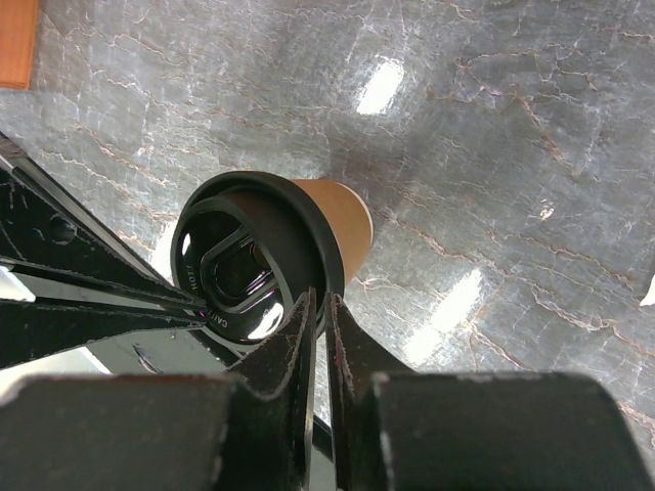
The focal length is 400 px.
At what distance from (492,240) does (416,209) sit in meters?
0.047

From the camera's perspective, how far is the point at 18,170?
0.334ft

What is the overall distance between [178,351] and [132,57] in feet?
0.798

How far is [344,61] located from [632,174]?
16.2 cm

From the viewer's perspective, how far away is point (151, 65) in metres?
0.293

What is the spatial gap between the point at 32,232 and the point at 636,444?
126 mm

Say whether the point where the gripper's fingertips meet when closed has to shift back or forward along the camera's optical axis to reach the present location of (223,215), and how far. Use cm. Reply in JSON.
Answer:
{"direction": "forward", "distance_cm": 2.0}

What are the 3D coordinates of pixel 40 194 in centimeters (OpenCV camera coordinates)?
(-7.6, -1.4, 10.5)

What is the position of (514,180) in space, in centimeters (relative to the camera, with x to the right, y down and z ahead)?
(10.1, -3.5, 21.3)

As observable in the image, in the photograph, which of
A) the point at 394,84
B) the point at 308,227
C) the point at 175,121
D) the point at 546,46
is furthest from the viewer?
the point at 175,121

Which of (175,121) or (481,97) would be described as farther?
(175,121)

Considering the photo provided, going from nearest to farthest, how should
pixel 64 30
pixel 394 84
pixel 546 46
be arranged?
1. pixel 546 46
2. pixel 394 84
3. pixel 64 30

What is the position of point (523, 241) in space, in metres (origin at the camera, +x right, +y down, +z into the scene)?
(0.108, -0.002, 0.218)

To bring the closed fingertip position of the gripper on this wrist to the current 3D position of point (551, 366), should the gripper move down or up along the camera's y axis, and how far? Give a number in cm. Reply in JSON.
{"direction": "down", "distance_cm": 4.8}

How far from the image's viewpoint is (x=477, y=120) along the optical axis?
0.213m

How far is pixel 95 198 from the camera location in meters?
0.354

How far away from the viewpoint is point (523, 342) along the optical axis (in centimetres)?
23.1

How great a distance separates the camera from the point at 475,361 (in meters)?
0.246

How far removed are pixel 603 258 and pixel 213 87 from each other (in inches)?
10.21

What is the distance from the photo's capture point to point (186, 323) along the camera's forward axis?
0.167 meters

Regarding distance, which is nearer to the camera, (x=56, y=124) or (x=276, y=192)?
(x=276, y=192)

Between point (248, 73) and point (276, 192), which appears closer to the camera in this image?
point (276, 192)

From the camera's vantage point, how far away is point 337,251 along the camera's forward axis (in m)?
0.167

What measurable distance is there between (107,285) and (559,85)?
217mm

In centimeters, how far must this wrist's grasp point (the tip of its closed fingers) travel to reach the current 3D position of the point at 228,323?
5.4

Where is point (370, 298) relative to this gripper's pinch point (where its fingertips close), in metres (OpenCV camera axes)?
(0.032, 0.013, 0.116)

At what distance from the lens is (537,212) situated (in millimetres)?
212
